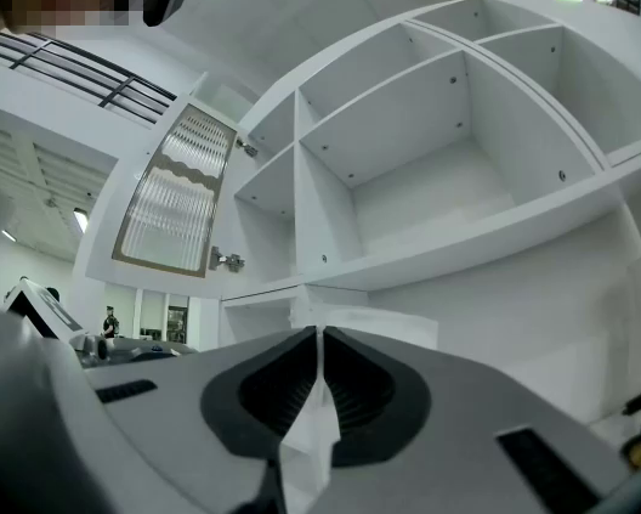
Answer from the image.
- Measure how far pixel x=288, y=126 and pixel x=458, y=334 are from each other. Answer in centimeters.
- ~86.4 centimeters
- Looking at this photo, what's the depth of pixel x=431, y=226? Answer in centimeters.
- ~40.1 centimeters
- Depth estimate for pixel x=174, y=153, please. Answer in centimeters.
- ~39.3 centimeters
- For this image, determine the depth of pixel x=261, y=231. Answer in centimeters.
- ~59.9 centimeters
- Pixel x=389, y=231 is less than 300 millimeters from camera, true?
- No
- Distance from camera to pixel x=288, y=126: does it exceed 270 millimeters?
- Yes
